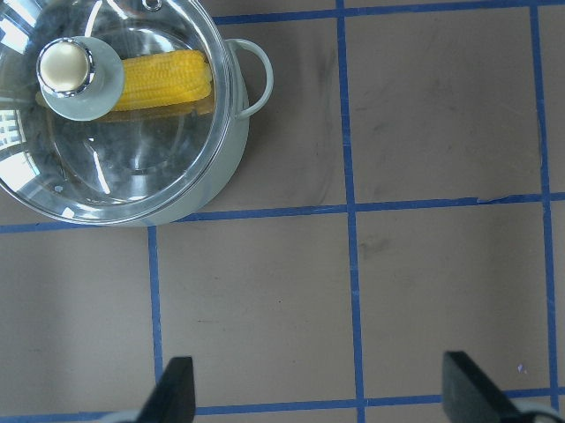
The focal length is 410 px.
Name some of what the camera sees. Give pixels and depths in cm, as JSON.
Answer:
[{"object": "lid", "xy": [133, 168], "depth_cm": 44.8}]

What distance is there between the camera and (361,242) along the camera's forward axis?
1.621 ft

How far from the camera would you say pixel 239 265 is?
1.626 feet

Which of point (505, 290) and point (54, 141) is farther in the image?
point (505, 290)

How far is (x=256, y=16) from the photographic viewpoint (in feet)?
1.617

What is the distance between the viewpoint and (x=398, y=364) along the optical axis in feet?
1.623

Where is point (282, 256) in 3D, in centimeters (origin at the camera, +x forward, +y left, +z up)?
(49.5, 0.6, -5.7)

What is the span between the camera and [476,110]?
0.492 metres

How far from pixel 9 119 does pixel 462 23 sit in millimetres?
506

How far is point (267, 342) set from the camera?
1.627 ft

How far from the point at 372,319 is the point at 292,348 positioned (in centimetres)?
10.3

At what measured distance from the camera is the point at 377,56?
49.2cm

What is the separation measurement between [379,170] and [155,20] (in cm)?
29.5

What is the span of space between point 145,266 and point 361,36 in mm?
383

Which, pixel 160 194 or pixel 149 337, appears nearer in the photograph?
pixel 160 194

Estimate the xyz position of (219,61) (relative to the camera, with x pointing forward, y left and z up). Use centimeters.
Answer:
(36.3, 6.1, 13.2)

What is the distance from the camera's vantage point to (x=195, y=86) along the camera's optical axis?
1.337 feet
